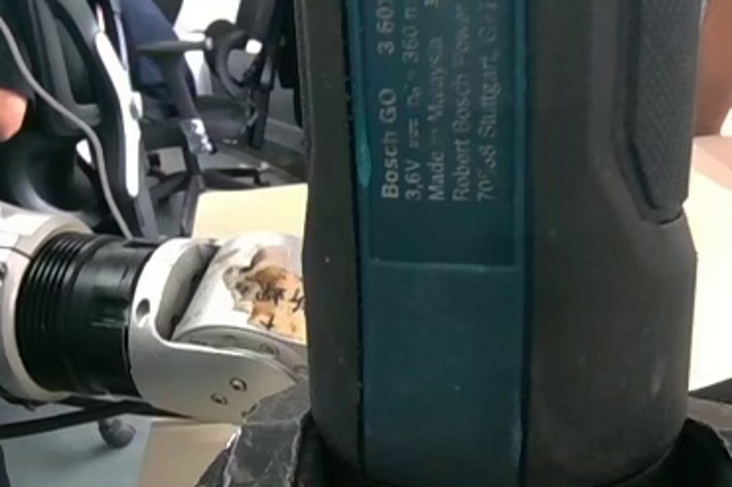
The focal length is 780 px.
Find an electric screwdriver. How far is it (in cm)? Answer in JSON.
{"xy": [500, 0], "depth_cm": 5.9}
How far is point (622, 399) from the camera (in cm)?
6.8
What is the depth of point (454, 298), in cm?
6.5
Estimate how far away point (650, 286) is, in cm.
6.6
